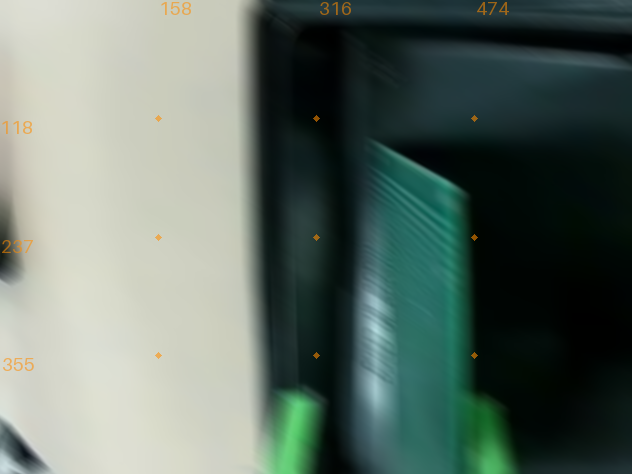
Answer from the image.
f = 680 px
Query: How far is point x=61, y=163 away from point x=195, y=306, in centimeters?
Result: 14.1 centimeters
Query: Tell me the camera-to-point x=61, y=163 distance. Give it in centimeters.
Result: 37.1 centimeters
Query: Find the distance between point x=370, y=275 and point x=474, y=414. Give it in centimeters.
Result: 7.3 centimeters
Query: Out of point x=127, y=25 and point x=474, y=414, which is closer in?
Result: Point x=474, y=414
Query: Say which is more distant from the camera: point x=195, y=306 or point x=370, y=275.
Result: Point x=195, y=306
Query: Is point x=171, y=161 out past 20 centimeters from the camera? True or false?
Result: True
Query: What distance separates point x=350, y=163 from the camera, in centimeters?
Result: 20.1 centimeters
